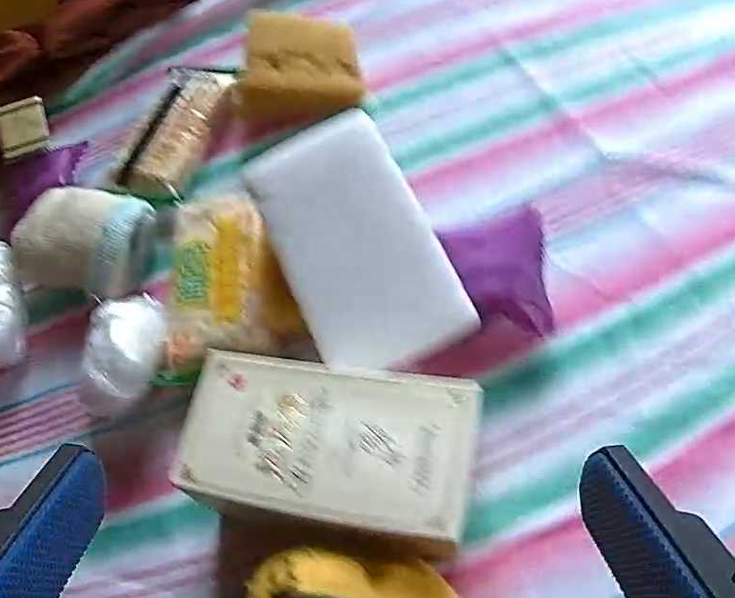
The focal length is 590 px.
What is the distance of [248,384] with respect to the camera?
0.20 meters

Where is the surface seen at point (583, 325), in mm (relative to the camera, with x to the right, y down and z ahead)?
(94, 12, 244)

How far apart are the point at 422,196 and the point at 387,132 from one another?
2.02 inches

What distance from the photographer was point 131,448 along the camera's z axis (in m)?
0.25

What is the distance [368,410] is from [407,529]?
0.04 m

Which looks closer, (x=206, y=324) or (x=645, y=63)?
(x=206, y=324)

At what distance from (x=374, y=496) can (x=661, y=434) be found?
4.91 inches

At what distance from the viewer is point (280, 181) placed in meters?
0.23

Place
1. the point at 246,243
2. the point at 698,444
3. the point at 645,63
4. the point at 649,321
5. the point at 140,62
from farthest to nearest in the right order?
the point at 140,62 → the point at 645,63 → the point at 246,243 → the point at 649,321 → the point at 698,444

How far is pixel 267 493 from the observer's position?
0.18 metres

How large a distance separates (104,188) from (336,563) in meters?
0.25

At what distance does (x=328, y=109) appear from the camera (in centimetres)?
32.1

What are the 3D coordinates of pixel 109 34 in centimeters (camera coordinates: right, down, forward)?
(-19.1, -19.7, 37.4)

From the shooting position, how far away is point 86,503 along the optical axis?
104 millimetres

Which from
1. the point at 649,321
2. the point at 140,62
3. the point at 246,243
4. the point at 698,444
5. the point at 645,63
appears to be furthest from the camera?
the point at 140,62

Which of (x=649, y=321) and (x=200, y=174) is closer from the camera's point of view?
(x=649, y=321)

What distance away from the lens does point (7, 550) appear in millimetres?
75

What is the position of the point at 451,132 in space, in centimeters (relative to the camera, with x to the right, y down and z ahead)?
(4.7, -9.1, 31.1)

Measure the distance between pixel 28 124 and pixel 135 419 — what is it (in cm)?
18.9

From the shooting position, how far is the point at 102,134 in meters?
0.36

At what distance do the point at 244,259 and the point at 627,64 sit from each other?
25.9 centimetres

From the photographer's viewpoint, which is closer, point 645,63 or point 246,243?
point 246,243

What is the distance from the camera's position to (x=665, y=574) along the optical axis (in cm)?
7.9
